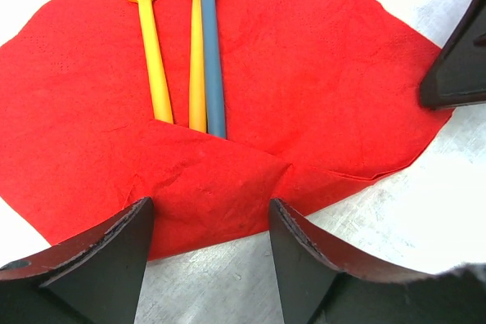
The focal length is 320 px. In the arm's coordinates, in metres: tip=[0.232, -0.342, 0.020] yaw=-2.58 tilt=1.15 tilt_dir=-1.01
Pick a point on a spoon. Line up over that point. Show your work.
Spoon: at (195, 122)
Spot straight below the gripper: (211, 204)
Gap right in the picture: about -0.008 m
Gap up in the picture: about 0.038 m
Picture right, in the arm's axes = (cos(yaw), sin(yaw)) = (cos(-2.58), sin(-2.58)) = (-0.846, -0.533)
Picture up, in the arm's axes = (-sin(yaw), cos(yaw)) = (0.533, -0.846)
Move = gap right * picture right + gap up * picture up = -0.008 * (-0.846, -0.533) + 0.038 * (0.533, -0.846) = (0.027, -0.028) m
New position = tip + move = (0.232, -0.342) + (0.027, -0.028) = (0.259, -0.370) m
Length of the move = sqrt(0.027^2 + (-0.028)^2) = 0.039 m
Lined up to begin with (within 0.02 m)? 0.039 >= 0.02, so no
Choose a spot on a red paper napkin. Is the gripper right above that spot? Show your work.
Red paper napkin: at (323, 69)
Spot straight below the gripper: (211, 204)
Gap right in the picture: about 0.056 m
Gap up in the picture: about 0.070 m
Picture right, in the arm's axes = (cos(yaw), sin(yaw)) = (cos(-2.58), sin(-2.58)) = (-0.846, -0.533)
Picture up, in the arm's axes = (-sin(yaw), cos(yaw)) = (0.533, -0.846)
Move = gap right * picture right + gap up * picture up = 0.056 * (-0.846, -0.533) + 0.070 * (0.533, -0.846) = (-0.010, -0.089) m
New position = tip + move = (0.232, -0.342) + (-0.010, -0.089) = (0.222, -0.431) m
Length of the move = sqrt((-0.010)^2 + (-0.089)^2) = 0.090 m
Lined up (within 0.02 m)? 0.090 >= 0.02, so no
